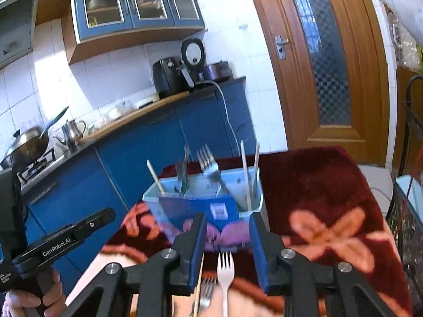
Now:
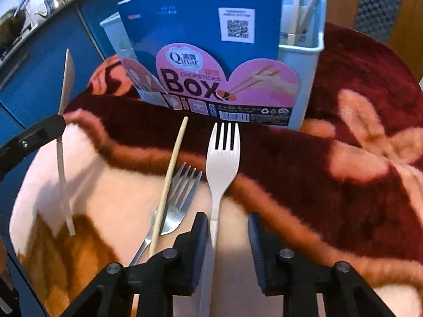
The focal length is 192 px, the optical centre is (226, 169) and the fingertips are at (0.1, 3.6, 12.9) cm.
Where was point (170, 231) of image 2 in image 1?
[203, 309]
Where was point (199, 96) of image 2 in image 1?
[208, 242]
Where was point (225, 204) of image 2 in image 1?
[230, 292]
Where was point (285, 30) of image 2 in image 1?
[245, 195]
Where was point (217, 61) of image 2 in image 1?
[214, 225]
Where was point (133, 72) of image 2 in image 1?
[168, 229]
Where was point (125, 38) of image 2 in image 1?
[162, 212]
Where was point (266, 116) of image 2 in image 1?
[245, 246]
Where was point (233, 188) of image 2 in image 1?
[233, 284]
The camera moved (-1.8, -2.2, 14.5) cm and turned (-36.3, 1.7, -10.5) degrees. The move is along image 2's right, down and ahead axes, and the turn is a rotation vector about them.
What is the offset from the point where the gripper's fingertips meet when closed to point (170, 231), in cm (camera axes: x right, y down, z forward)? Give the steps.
In image 1: (203, 309)
Lens distortion: too large to triangulate
Depth by eye ≈ 12.9 cm
Right of the camera ≈ -4.0 cm
Down from the camera ≈ 4.5 cm
From the fingertips = (right, down, depth) - fingertips = (-4.0, 4.5, 12.9) - (0.1, 3.6, 12.9) = (-4.1, 0.9, 0.0) cm
Is that point where the fingertips would close? maybe
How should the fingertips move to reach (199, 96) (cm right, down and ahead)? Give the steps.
In image 1: (208, 242)
Lens distortion: too large to triangulate
Depth by eye ≈ 15.0 cm
Right of the camera ≈ -2.3 cm
Down from the camera ≈ -6.0 cm
From the fingertips = (right, down, depth) - fingertips = (-2.3, -6.0, 15.0) - (0.1, 3.6, 12.9) = (-2.4, -9.6, 2.1) cm
Is that point where the fingertips would close? no
